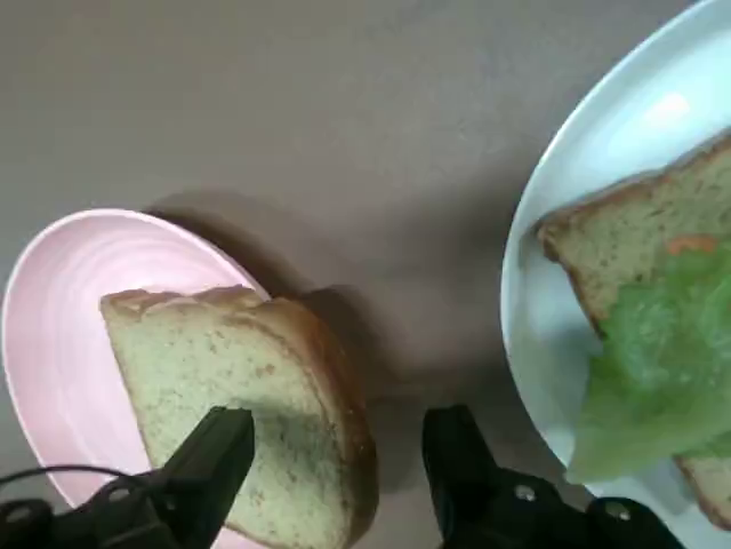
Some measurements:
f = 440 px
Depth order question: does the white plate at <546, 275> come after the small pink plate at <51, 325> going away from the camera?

no

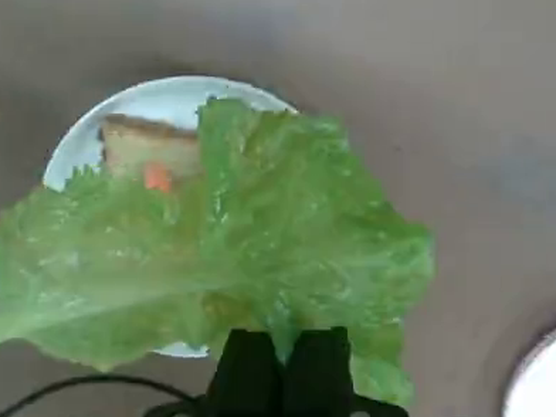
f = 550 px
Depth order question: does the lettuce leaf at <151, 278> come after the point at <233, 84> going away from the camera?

no

